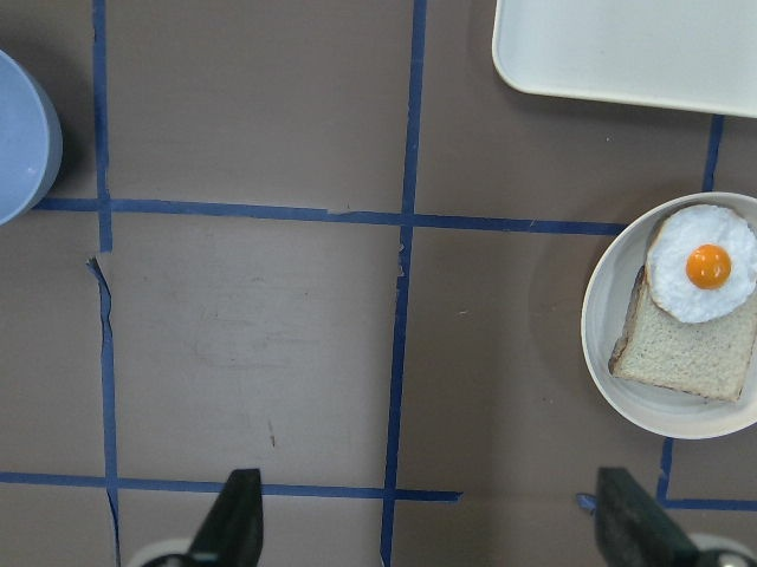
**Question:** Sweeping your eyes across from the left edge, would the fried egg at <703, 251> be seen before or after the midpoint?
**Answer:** after

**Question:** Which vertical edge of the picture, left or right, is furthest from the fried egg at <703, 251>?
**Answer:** left

